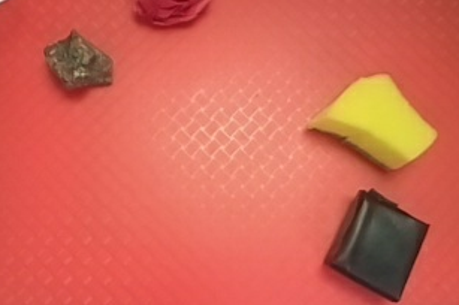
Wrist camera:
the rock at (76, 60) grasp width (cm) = 3.0
